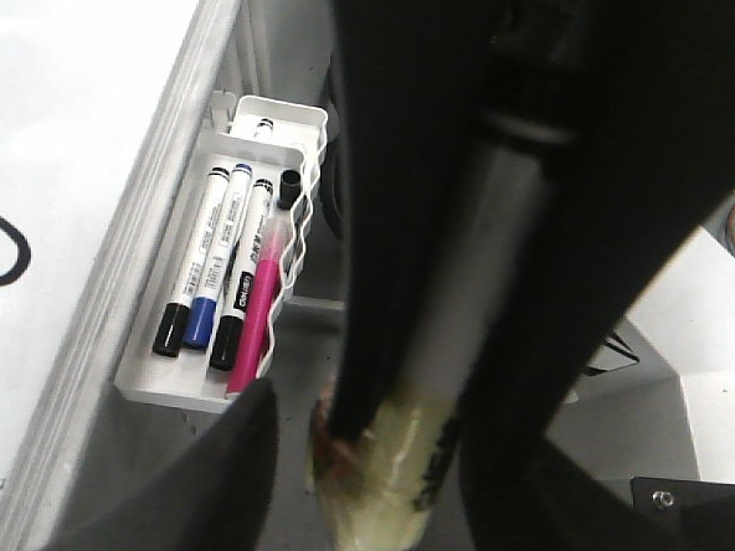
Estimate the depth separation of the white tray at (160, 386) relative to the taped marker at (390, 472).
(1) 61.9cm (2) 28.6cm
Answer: (2) 28.6cm
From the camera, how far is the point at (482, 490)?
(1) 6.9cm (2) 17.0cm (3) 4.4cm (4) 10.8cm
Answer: (4) 10.8cm
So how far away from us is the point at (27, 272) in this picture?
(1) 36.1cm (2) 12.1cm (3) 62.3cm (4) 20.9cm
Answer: (4) 20.9cm
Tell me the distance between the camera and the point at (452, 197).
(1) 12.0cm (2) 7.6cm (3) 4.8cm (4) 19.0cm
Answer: (2) 7.6cm
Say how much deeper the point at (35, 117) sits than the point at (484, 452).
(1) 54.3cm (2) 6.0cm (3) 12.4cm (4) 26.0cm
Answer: (3) 12.4cm
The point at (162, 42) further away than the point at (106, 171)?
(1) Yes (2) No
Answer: (1) Yes
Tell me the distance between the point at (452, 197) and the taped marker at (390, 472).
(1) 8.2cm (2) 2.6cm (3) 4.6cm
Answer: (3) 4.6cm
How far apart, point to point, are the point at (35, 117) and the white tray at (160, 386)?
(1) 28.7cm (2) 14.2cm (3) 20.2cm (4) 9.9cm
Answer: (3) 20.2cm
